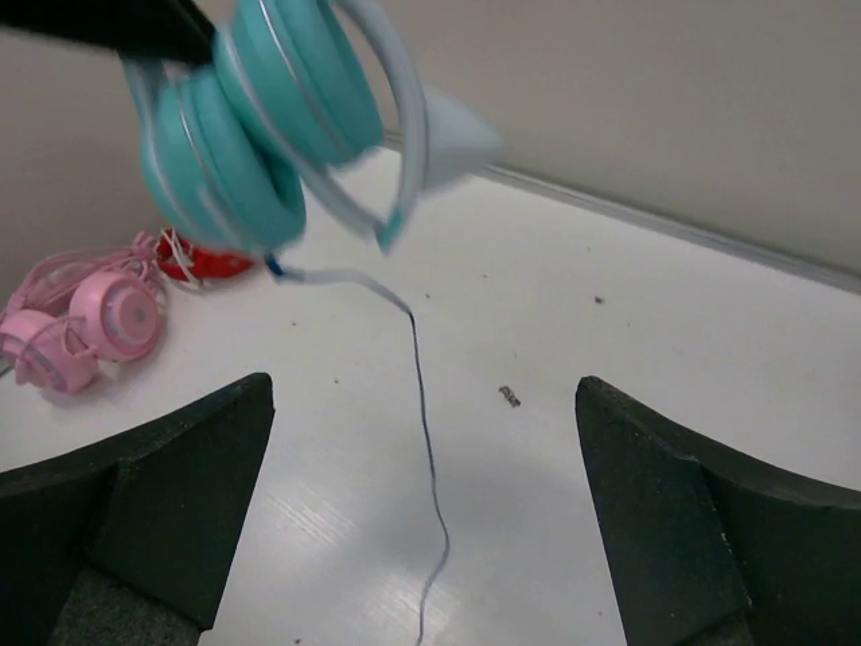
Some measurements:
camera to the pointed ear at pixel (x=464, y=141) distance pls
[m] Answer: It's roughly 0.250 m from the lens.
camera to the small dark scrap at pixel (x=506, y=390) distance pls
[m] Answer: It's roughly 0.555 m from the lens.
Is the small dark scrap at pixel (x=506, y=390) located at the right of the gripper, in this picture? True or false? Answer: True
How far must I translate sideways so my jaws align with the pointed ear at pixel (x=464, y=141), in m? Answer: It comes to 0.015 m right.
